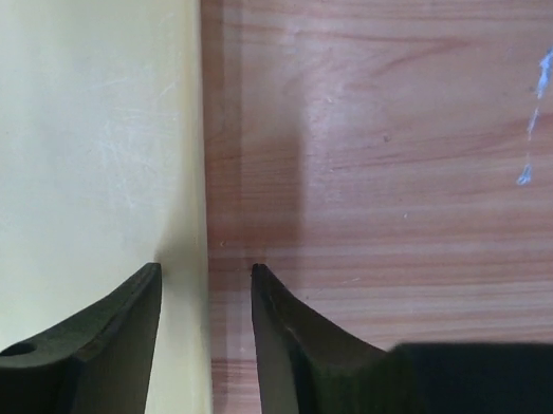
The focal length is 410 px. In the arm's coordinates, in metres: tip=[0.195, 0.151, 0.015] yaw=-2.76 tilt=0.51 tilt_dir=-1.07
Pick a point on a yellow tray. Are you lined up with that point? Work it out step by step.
Yellow tray: pixel (47, 175)
Where the gripper would land: (206, 271)
Gap right in the image ≈ -0.056 m
Gap up in the image ≈ 0.035 m
Image right, in the arm's axes = (cos(yaw), sin(yaw)) = (cos(-2.76), sin(-2.76)) = (-0.928, -0.372)
Image up, in the arm's axes = (-sin(yaw), cos(yaw)) = (0.372, -0.928)
Move = gap right * image right + gap up * image up = -0.056 * (-0.928, -0.372) + 0.035 * (0.372, -0.928) = (0.065, -0.012) m
New position = tip + move = (0.195, 0.151) + (0.065, -0.012) = (0.260, 0.139) m
Length of the move = sqrt(0.065^2 + (-0.012)^2) = 0.066 m
Lined up (within 0.02 m)? 0.066 >= 0.02, so no
